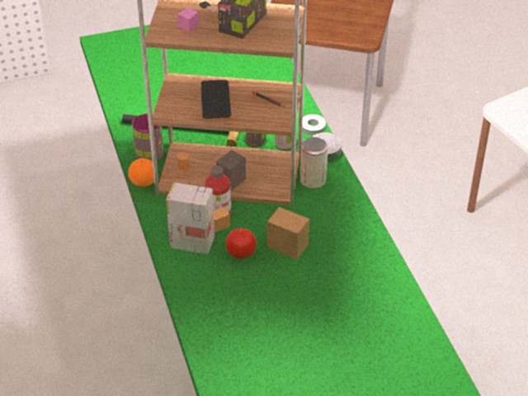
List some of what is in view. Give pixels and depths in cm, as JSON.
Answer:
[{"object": "box", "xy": [240, 16], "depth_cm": 238.2}, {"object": "block", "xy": [233, 167], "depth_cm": 267.9}]

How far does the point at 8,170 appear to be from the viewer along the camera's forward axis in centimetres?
401.3

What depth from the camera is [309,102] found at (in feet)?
9.844

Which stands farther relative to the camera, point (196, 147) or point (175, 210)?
point (196, 147)

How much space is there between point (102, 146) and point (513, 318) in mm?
1656

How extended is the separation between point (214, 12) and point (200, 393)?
0.866m

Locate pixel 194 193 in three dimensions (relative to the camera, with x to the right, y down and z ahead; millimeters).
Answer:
(-161, -10, 2496)

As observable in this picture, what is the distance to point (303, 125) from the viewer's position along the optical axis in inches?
114.07

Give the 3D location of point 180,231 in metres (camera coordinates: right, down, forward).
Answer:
(-0.197, 0.079, 2.545)

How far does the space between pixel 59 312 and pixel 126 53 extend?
0.903m

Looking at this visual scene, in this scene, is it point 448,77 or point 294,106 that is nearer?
point 294,106

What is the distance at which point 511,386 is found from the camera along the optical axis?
329.5 centimetres

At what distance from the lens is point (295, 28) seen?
2331 mm

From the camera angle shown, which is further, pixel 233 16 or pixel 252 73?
pixel 252 73

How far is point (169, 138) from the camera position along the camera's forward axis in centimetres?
284.4

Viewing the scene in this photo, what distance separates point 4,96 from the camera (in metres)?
4.334

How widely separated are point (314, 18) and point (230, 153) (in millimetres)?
1356

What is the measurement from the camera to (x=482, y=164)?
3.694 metres
